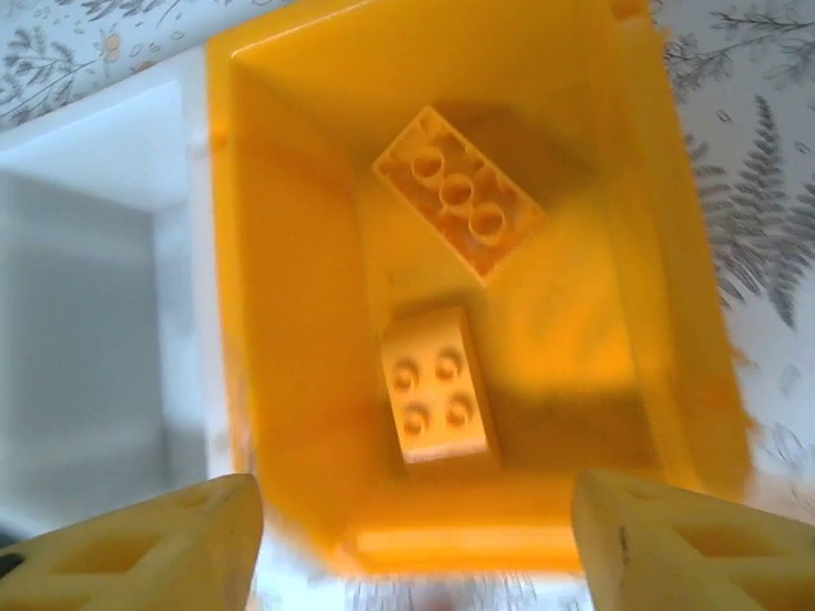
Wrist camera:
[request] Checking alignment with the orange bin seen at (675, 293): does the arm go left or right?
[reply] right
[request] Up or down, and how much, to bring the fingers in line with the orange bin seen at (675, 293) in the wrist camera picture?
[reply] up 1.2 inches
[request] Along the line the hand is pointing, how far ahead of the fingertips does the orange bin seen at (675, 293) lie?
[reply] 1.0 inches
